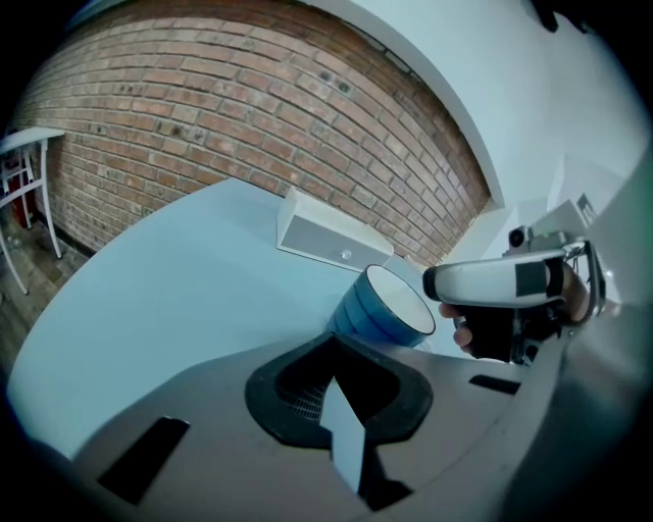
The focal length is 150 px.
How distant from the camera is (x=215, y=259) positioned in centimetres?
15.9

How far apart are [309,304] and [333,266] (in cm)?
12.1

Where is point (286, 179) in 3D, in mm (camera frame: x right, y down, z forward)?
(-143, -272, 476)

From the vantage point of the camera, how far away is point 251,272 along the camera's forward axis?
6.95 inches

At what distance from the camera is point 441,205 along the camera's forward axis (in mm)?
654

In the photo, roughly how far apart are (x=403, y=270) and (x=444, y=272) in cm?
53.3

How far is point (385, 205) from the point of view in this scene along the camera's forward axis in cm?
60.4

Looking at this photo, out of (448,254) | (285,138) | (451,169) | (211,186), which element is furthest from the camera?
(448,254)

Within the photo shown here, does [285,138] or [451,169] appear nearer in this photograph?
[285,138]

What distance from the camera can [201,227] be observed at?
0.599 feet

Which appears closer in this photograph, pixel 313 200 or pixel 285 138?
pixel 313 200

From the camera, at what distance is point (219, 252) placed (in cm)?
17.1

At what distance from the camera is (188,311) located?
0.329 feet

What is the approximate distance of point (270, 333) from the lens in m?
0.131

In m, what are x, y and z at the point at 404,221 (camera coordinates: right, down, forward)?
(0.356, -0.181, 0.669)

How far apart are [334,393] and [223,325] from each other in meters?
0.114

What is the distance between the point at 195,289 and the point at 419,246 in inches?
36.19

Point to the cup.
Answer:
[380,307]
